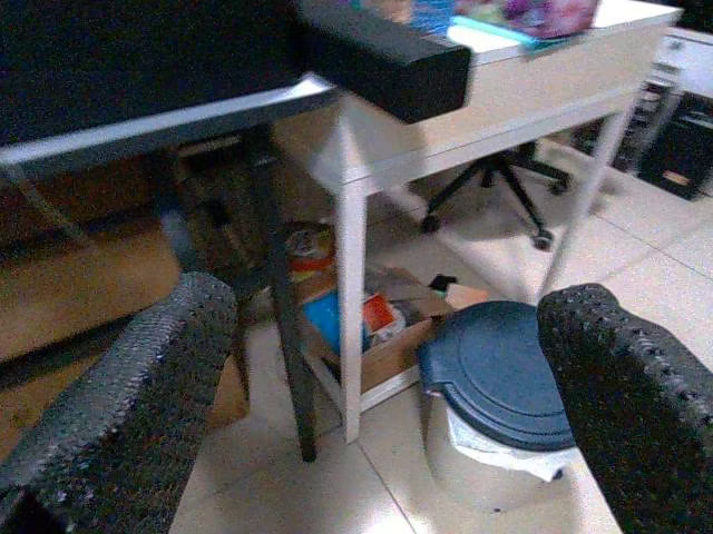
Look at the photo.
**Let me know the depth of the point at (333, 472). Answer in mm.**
~854 millimeters.

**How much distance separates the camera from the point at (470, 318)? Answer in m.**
~0.726 meters.

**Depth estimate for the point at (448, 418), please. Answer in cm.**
~64.3 centimeters.

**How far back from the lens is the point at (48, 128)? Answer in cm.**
~32.6 centimeters.

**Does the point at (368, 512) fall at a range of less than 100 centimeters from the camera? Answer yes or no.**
Yes.

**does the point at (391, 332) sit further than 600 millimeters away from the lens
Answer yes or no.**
Yes.

